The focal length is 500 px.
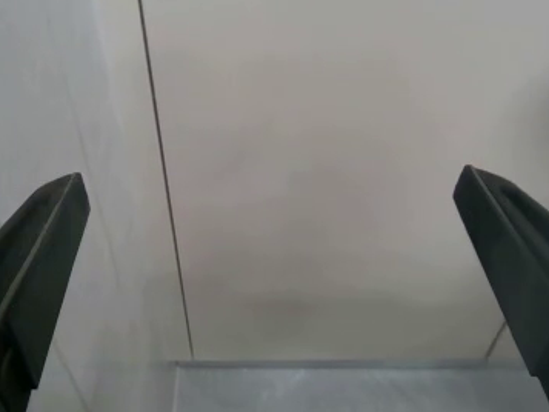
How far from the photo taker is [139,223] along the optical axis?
49.3cm

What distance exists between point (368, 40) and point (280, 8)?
7.2 cm

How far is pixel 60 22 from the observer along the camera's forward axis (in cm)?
28.9

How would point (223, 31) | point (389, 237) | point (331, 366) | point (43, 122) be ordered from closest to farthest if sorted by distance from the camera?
point (43, 122)
point (223, 31)
point (389, 237)
point (331, 366)

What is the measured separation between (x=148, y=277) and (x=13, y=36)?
0.347 metres

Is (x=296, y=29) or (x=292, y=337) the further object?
(x=292, y=337)

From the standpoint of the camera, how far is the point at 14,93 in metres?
0.234

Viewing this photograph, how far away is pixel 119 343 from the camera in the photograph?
434 mm

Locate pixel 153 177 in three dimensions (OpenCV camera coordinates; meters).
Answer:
(-0.115, -0.027, 0.466)

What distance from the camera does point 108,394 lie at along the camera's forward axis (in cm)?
40.0

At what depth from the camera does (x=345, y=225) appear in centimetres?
52.0

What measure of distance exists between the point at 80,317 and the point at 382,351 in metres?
0.478

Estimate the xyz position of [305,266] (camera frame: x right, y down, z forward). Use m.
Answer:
(0.033, 0.068, 0.562)

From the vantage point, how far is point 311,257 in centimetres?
55.2

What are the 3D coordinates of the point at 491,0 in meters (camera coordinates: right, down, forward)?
(0.154, -0.147, 0.371)

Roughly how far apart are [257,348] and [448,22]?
467mm

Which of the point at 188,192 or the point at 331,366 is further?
the point at 331,366

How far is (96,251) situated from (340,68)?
236 mm

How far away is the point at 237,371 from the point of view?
78.0 cm

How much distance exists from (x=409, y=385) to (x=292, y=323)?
270 mm

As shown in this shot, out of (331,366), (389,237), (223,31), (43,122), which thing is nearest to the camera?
(43,122)

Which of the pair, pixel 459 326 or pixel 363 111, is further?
pixel 459 326

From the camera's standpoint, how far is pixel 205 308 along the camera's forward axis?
61.0 centimetres
